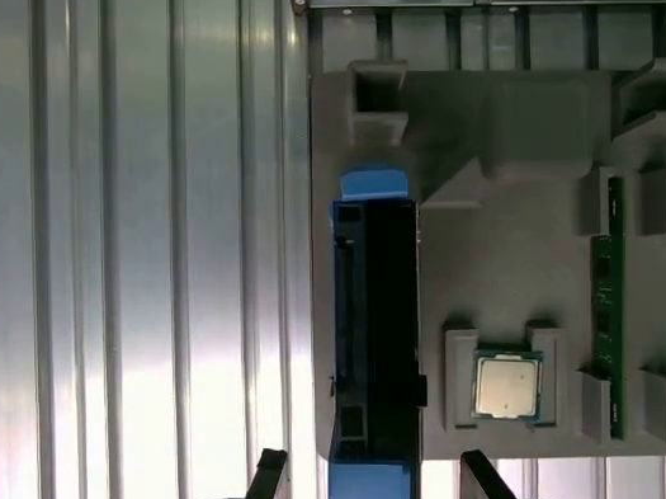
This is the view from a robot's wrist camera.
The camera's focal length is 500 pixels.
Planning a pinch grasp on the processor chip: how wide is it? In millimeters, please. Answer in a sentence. My estimate is 34 millimeters.
